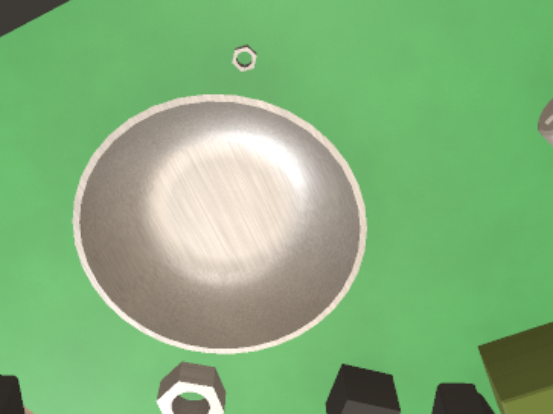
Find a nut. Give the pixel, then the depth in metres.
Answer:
[244,66], 0.309 metres

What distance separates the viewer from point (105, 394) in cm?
39.2

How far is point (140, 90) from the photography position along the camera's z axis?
31.6 centimetres

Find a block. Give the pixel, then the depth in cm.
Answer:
(546, 391), 33.5 cm

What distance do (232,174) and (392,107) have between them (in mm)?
80

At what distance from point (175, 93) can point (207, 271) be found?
91 millimetres

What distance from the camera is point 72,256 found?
1.158 feet

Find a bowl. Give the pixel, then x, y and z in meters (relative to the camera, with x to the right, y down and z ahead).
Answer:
(220,224), at (-0.027, 0.009, 0.341)

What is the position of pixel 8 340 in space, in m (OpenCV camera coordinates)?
(-0.143, 0.071, 0.375)

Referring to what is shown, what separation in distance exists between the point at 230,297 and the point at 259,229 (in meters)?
0.039

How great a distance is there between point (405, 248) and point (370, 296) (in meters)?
0.032

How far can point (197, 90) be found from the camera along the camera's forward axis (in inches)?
12.47

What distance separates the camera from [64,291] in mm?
362

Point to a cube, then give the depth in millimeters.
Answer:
[361,408], 360 millimeters

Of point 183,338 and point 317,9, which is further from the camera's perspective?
point 183,338

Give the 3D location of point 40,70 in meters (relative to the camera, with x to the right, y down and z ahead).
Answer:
(-0.104, -0.060, 0.312)

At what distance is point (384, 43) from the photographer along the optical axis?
308 millimetres

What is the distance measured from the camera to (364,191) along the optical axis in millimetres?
339

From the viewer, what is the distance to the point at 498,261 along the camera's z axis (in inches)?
14.04
